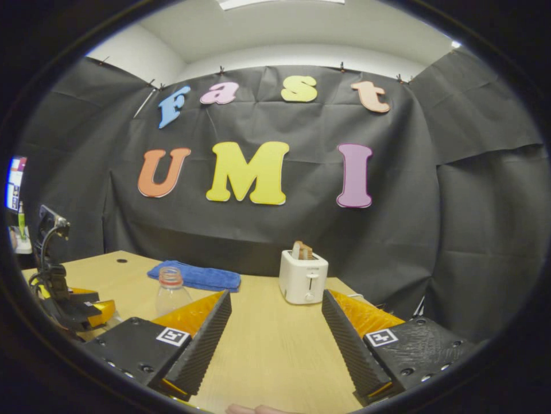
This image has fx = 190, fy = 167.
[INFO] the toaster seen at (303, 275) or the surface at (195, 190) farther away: the surface at (195, 190)
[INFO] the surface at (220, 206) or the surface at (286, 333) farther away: the surface at (220, 206)
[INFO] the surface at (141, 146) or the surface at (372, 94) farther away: the surface at (141, 146)
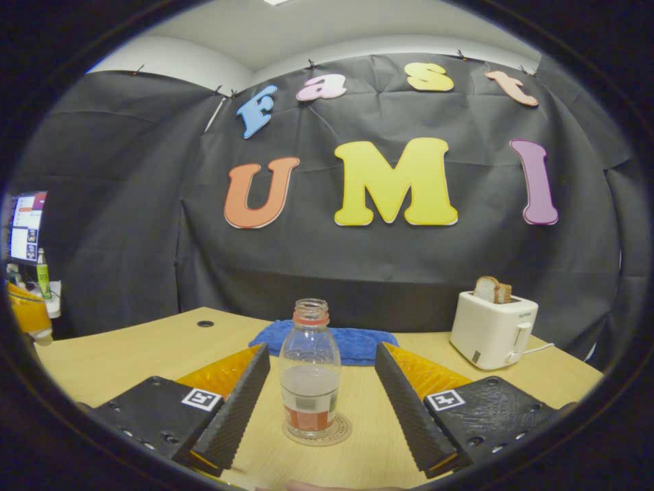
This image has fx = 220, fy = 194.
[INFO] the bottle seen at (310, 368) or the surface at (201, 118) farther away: the surface at (201, 118)
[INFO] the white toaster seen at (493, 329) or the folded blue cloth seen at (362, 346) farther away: the folded blue cloth
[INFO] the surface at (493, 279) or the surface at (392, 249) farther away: the surface at (392, 249)
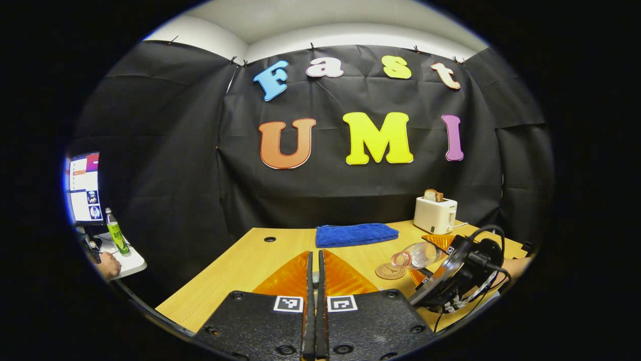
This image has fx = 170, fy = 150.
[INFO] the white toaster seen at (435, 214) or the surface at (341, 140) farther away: the surface at (341, 140)
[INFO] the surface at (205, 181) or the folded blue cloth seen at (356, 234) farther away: the surface at (205, 181)
